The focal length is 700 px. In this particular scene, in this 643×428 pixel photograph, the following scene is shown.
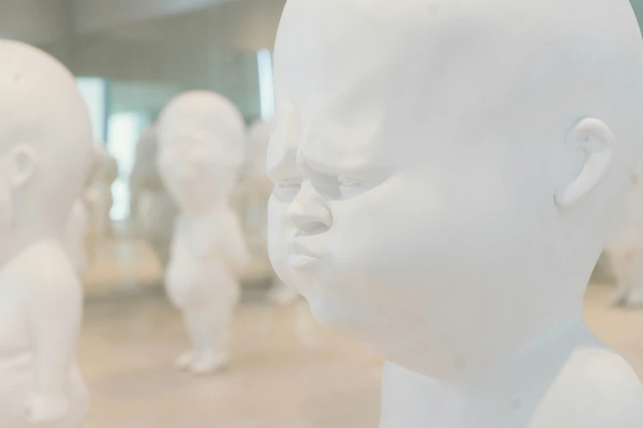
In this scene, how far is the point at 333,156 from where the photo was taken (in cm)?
82

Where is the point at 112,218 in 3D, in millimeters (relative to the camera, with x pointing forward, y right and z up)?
(3809, -1132, -24)

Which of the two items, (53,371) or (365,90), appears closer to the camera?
(365,90)

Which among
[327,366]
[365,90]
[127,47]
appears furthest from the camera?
[127,47]

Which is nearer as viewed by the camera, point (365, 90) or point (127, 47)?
point (365, 90)

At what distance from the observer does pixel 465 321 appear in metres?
0.84

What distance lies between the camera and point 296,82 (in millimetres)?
882

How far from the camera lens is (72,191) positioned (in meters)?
1.50

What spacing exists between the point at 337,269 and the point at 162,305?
317cm

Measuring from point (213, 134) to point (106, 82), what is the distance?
139cm

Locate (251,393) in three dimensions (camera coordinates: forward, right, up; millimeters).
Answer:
(2324, -230, -594)

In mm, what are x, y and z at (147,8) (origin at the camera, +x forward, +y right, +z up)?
(3648, -901, 1065)

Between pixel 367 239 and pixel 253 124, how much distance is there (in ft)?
9.94

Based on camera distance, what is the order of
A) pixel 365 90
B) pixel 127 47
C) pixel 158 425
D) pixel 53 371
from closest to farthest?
1. pixel 365 90
2. pixel 53 371
3. pixel 158 425
4. pixel 127 47

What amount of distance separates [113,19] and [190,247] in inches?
64.7

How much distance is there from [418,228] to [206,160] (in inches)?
68.7

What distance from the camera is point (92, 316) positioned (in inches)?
140

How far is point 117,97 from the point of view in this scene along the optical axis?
3.64 m

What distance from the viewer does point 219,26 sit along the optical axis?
3.78 m

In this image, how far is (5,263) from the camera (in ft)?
4.68

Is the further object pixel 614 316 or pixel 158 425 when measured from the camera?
pixel 614 316

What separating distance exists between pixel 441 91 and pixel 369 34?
104mm

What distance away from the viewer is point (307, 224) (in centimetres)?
86
